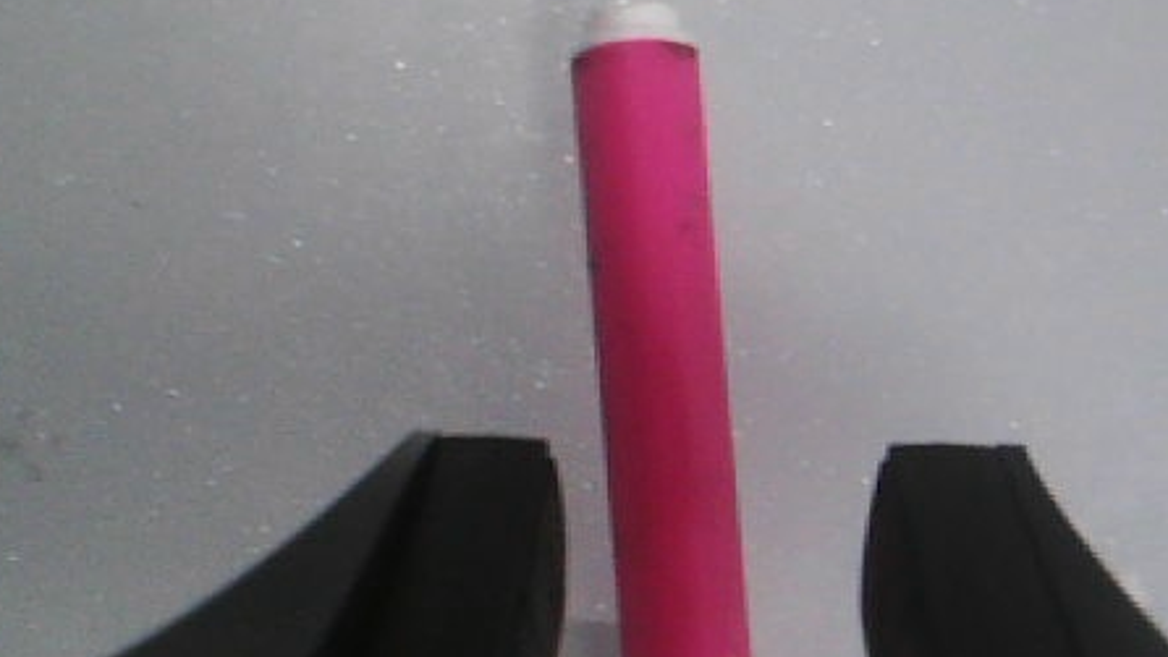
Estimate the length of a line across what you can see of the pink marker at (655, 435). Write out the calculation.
Real span: about 1.5 cm
Edges: (607, 440), (732, 429)
Span in pixels = sqrt((732 - 607)^2 + (440 - 429)^2) = 125 px
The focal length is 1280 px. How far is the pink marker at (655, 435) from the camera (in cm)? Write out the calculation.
Depth = focal length * real span / span in pixels = 1280 * 1.5 / 125 = 15.4 cm
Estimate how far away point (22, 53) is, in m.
0.164
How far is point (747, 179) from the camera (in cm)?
16.5
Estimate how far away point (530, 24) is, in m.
0.165
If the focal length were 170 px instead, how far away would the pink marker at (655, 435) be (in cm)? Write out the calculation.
Depth = focal length * real span / span in pixels = 170 * 1.5 / 125 = 2.0 cm
